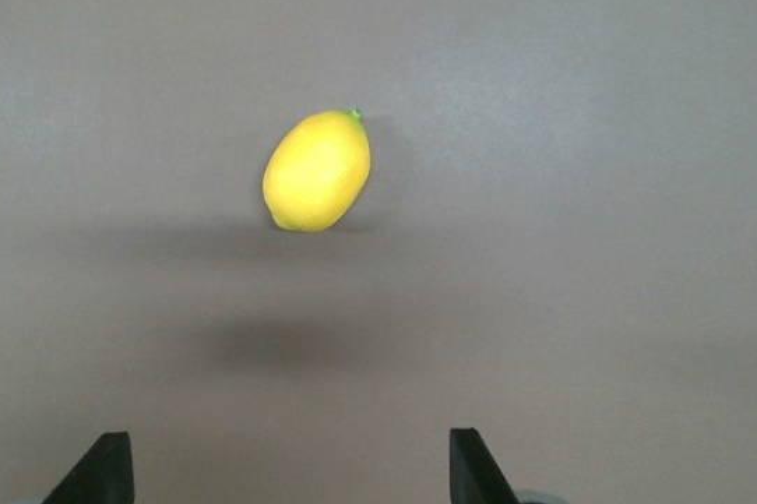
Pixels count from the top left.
TCP to the lemon located at column 319, row 166 along tool axis: 18.5cm
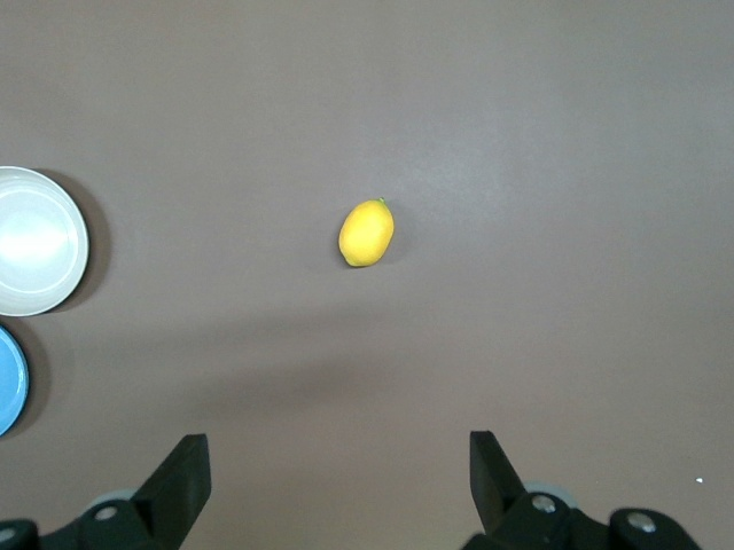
TCP to the lemon located at column 368, row 228 along tool axis: 38.3cm
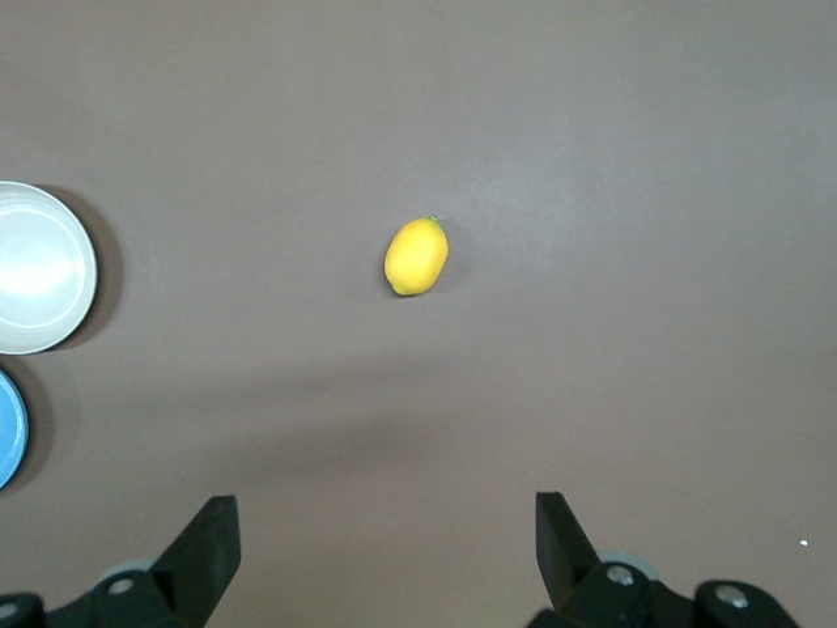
TCP to the yellow lemon located at column 416, row 254 along tool axis: 37.8cm
